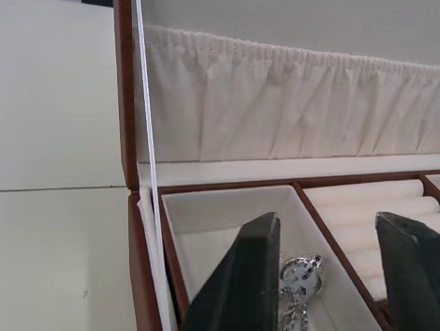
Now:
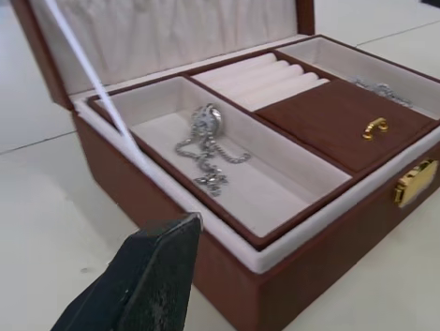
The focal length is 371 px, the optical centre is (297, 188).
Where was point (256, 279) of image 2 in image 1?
out of view
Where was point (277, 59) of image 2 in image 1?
[424, 193]
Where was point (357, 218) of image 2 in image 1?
out of view
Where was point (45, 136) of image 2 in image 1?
[111, 183]
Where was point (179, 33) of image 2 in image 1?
[310, 120]
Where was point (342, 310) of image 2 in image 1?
out of view
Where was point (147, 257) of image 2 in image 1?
on the gripper
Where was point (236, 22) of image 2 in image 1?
[385, 123]
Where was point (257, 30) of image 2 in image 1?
[408, 137]
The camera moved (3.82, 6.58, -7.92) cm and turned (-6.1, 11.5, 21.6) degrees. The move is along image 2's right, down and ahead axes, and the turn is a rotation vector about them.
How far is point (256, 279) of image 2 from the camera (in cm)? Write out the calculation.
Same point in image 1: out of view, so can't triangulate
Depth ~ 13.9 cm
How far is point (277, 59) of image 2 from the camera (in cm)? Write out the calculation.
Same point in image 1: (424, 193)
Lens distortion: small
Without the rotation = (424, 193) rotated by (6.1, -11.5, -21.6) degrees = (334, 123)
Parallax in y = 123 - 59 = 64 px
Pixels from centre = 123 - 188 = -65 px
Depth = (focal length * move down - pixels from centre * move ahead) / parallax = (371 * 6.58 - (-65) * (-7.92)) / 64 = (2441.18 - 514.8) / 64 = 1926.38 / 64 = 30.1 cm
